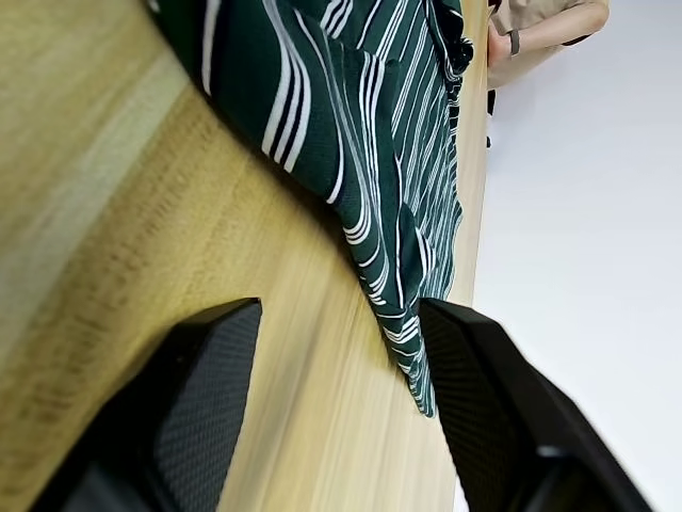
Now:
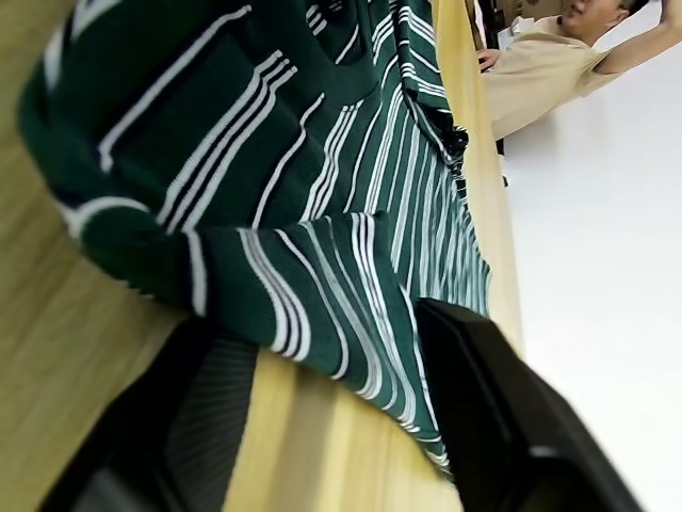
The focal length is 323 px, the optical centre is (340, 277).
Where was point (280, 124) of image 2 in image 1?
out of view
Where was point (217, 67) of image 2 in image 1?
out of view
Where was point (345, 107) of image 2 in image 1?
out of view
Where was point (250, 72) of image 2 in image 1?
out of view
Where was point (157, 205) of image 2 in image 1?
out of view
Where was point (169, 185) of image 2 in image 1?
out of view
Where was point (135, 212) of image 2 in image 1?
out of view
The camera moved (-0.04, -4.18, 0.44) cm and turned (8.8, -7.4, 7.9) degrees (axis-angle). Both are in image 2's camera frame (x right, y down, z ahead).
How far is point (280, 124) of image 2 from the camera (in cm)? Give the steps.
In image 1: out of view, so can't triangulate
Estimated depth ~ 11.8 cm
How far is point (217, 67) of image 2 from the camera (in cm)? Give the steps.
In image 1: out of view, so can't triangulate
Estimated depth ~ 9.6 cm
